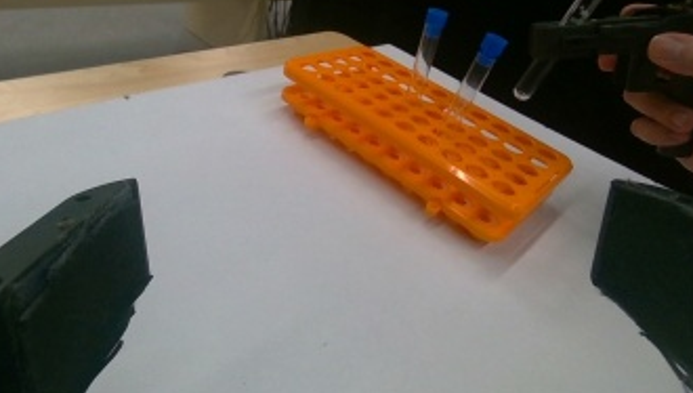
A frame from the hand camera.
Which is nearer in depth, the spot at 28,171 or the spot at 133,381?
Answer: The spot at 133,381.
What's the depth to the spot at 59,59 in metres?
Answer: 1.684 meters.
What's the z-distance of the spot at 24,242 from the camera in metres?
Answer: 0.066 meters.
Between the spot at 687,225 and the spot at 280,97, what's closest to the camera?
Answer: The spot at 687,225.
please estimate depth for the spot at 150,141
(in metres)
Answer: 0.351 meters.
Work out how far the spot at 687,225 is from the spot at 280,97. (in metres)
Answer: 0.410 meters.
